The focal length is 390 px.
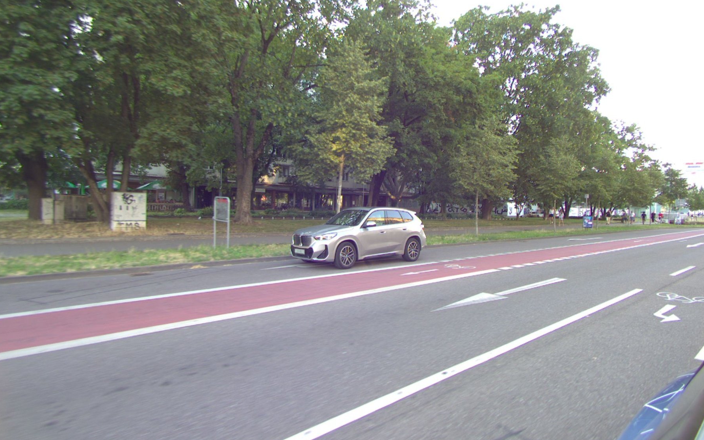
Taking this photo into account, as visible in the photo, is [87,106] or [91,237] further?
[91,237]

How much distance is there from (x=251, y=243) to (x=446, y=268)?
741cm

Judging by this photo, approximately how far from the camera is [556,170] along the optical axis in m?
28.8

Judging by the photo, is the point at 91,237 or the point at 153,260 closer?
the point at 153,260

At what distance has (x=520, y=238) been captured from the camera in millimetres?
21922

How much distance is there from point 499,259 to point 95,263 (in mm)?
11073

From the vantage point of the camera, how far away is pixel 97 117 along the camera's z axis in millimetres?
14597

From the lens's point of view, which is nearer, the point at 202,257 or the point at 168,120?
the point at 202,257

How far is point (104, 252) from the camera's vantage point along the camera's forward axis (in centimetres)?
1136

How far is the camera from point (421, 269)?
987 cm

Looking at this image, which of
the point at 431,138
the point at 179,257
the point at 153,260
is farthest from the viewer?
the point at 431,138

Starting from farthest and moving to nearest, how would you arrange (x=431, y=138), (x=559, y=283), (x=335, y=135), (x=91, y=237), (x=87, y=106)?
1. (x=431, y=138)
2. (x=335, y=135)
3. (x=91, y=237)
4. (x=87, y=106)
5. (x=559, y=283)

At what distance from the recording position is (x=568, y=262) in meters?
11.8

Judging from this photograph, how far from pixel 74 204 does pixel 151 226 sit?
21.3ft

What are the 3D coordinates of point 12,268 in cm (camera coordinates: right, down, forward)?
(-754, 103, 854)

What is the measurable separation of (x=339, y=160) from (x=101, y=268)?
8958 mm

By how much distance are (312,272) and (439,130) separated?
13127 millimetres

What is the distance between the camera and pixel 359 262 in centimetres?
1138

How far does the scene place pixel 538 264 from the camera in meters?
11.1

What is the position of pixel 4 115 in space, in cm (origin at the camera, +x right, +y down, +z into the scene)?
(-917, -265, 1006)

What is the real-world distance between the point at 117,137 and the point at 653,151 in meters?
61.7

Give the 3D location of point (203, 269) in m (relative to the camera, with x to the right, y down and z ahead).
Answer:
(-3.68, 1.17, 9.64)

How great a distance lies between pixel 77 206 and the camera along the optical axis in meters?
19.5
